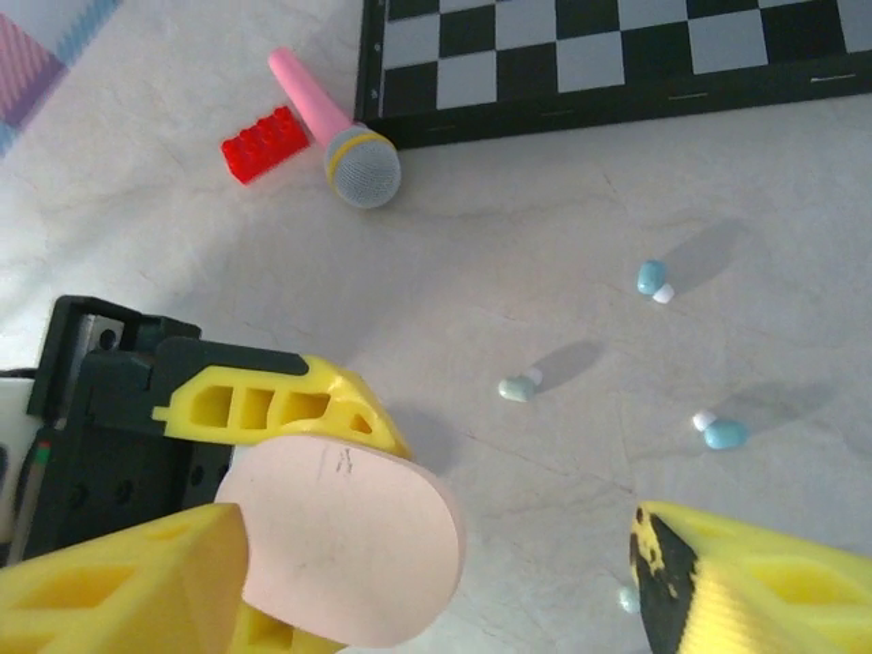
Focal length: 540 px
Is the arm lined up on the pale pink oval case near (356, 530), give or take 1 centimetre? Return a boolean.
False

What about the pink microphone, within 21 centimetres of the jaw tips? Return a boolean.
False

